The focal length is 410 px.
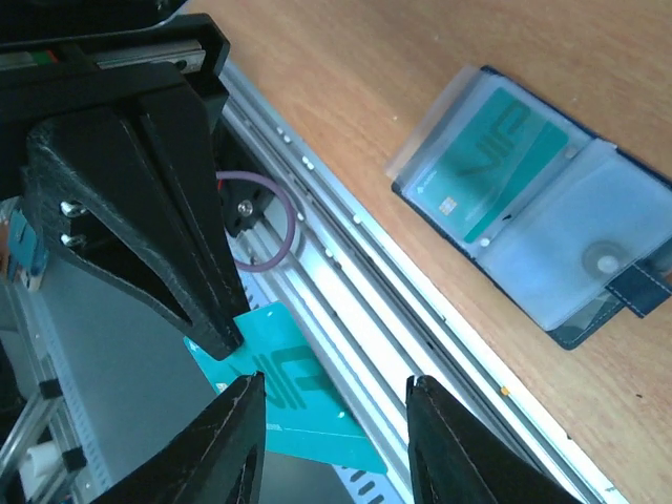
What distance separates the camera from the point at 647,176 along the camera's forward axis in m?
0.21

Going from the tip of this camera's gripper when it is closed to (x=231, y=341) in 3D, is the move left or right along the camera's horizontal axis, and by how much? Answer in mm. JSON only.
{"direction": "left", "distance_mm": 31}

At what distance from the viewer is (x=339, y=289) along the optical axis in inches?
13.27

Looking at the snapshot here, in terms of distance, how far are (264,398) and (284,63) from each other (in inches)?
13.61

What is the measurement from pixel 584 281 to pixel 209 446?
8.95 inches

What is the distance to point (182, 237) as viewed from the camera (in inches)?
4.66

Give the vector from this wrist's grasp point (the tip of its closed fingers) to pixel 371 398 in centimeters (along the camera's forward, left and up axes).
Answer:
(22.3, -2.9, -8.1)

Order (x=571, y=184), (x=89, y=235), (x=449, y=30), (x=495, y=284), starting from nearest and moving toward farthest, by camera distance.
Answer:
(x=89, y=235), (x=571, y=184), (x=495, y=284), (x=449, y=30)

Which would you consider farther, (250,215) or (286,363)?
(250,215)

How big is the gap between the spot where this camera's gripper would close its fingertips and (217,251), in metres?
0.06

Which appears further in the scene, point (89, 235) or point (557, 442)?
point (557, 442)

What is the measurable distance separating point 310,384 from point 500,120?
0.698ft

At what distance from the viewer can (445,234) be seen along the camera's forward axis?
10.93 inches

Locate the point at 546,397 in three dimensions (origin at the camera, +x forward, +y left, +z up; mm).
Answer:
(249, -130, -90)

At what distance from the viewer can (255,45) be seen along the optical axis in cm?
39.4

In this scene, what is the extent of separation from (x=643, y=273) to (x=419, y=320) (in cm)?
14.2

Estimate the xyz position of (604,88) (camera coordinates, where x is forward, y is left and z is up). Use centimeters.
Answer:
(23.2, -15.4, 9.1)

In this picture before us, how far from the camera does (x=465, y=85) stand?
0.903ft

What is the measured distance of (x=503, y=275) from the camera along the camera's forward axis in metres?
0.25

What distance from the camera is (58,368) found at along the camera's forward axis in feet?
2.06

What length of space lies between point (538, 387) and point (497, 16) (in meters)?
0.24

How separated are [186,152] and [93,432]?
0.59 m

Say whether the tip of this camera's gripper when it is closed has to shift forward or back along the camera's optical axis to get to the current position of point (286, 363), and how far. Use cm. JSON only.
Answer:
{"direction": "forward", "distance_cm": 2.0}

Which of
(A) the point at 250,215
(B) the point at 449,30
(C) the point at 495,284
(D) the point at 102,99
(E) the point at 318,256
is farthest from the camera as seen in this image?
(A) the point at 250,215

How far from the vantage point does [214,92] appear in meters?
0.16

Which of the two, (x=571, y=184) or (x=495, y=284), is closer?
(x=571, y=184)

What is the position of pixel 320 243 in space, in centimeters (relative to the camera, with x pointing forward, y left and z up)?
(35.0, 1.0, 0.5)
